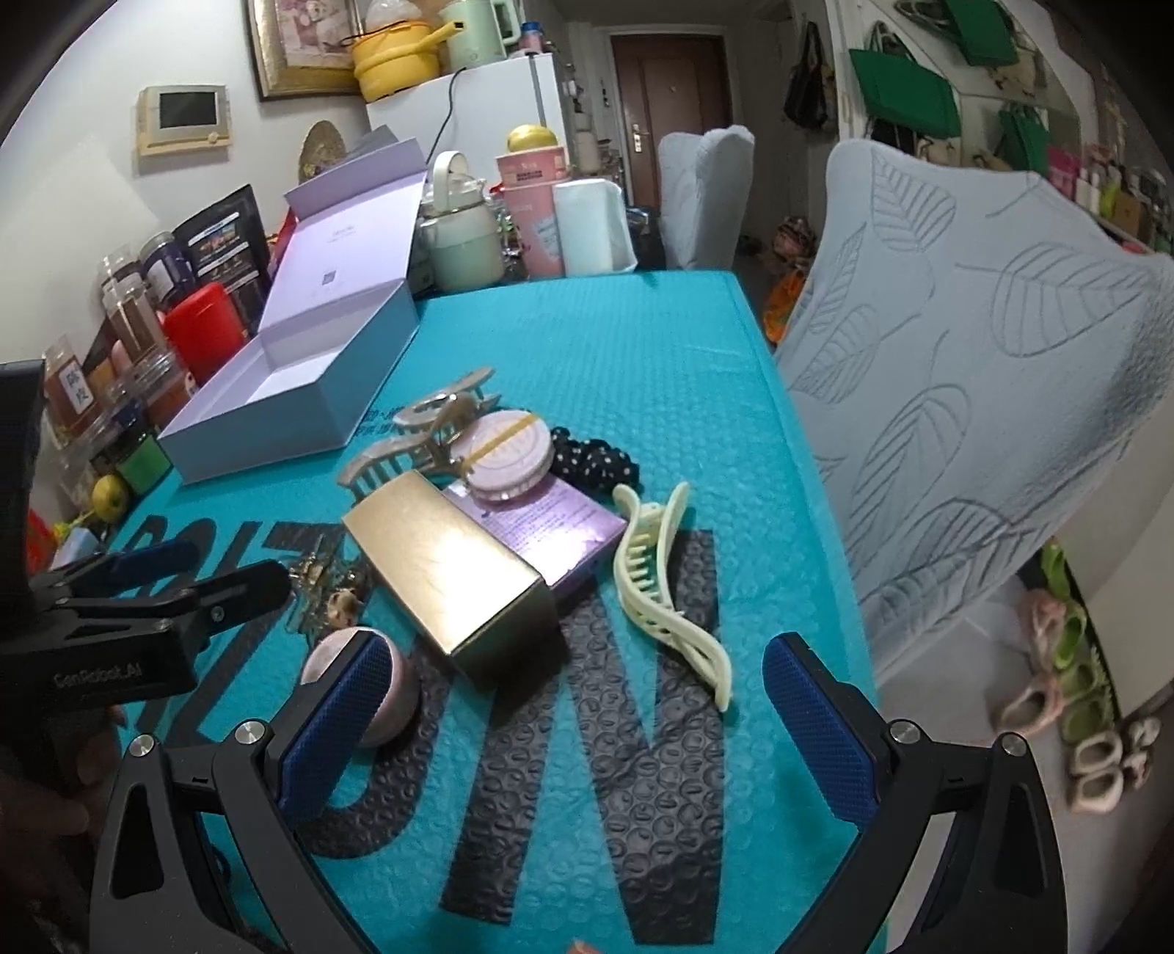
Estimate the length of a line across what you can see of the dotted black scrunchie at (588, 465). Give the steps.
Actual size ≈ 4.4 cm
Edges: (555, 453), (639, 480)
Size in pixels = sqrt((639 - 555)^2 + (480 - 453)^2) = 88 px
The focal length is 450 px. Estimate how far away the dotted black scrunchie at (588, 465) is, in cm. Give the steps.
Depth = focal length * actual size / size in pixels = 450 * 4.4 / 88 = 22.5 cm
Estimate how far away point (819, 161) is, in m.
1.521
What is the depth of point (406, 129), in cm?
80.8
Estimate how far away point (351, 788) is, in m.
0.134
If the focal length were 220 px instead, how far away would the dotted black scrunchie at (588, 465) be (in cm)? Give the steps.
Depth = focal length * actual size / size in pixels = 220 * 4.4 / 88 = 11.0 cm
